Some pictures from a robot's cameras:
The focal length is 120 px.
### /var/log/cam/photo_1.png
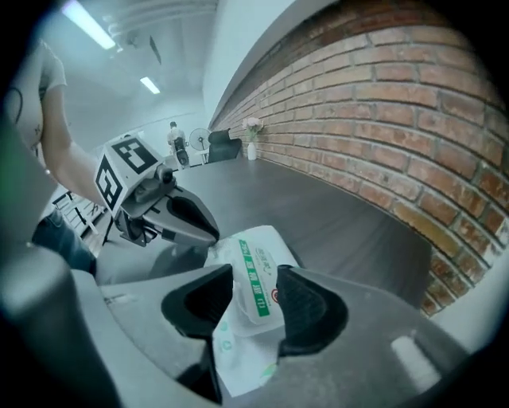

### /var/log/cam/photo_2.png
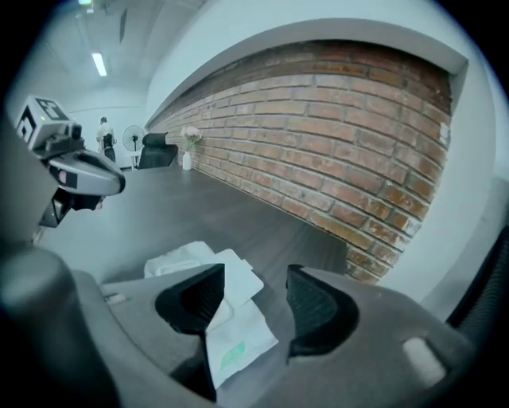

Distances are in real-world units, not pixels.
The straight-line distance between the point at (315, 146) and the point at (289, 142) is 9.9 cm.
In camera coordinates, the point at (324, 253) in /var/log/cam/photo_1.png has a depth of 18.5 cm.
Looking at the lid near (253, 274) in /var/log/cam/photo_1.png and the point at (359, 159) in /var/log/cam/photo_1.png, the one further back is the point at (359, 159) in /var/log/cam/photo_1.png.
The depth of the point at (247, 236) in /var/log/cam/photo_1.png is 17.7 cm.
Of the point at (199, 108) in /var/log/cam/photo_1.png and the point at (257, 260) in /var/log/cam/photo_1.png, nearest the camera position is the point at (257, 260) in /var/log/cam/photo_1.png.
